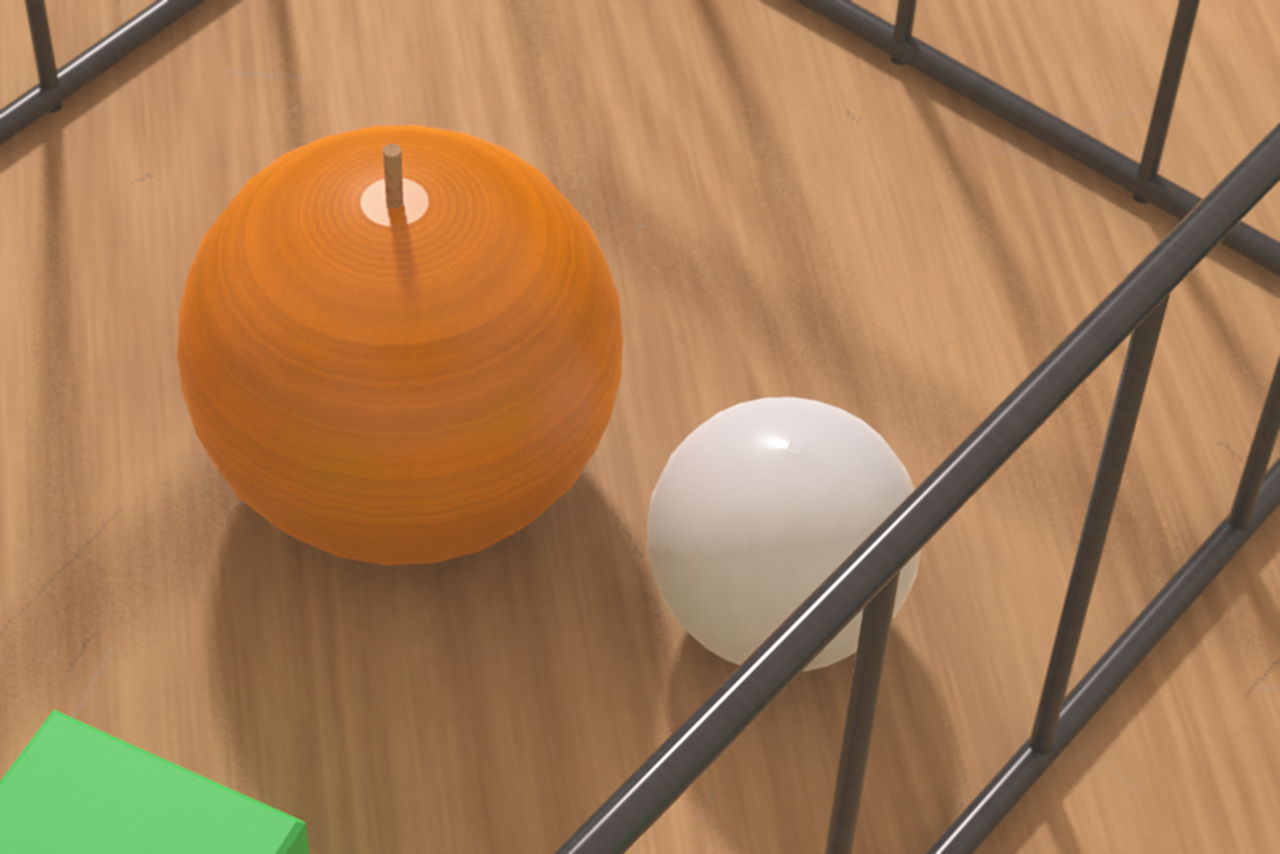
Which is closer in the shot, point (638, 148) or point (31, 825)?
point (31, 825)

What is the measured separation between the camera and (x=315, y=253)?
1.289 ft

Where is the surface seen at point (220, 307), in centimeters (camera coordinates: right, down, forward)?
(-5.9, -1.7, 39.8)

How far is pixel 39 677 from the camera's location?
1.367ft

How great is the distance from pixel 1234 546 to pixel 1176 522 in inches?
0.47

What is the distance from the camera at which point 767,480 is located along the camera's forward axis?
39.5cm

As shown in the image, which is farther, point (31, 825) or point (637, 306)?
point (637, 306)

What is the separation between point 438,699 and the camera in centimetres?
41.7

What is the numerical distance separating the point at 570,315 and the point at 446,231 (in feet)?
0.07

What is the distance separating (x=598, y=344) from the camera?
0.41 m

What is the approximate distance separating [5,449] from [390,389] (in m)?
0.09

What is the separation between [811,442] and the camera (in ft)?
1.31

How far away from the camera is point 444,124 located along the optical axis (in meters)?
0.49

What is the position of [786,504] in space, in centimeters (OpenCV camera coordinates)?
(2.0, 1.1, 39.4)

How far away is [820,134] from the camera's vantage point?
49.4 centimetres

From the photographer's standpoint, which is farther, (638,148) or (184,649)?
(638,148)

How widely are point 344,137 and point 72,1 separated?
11.9 centimetres
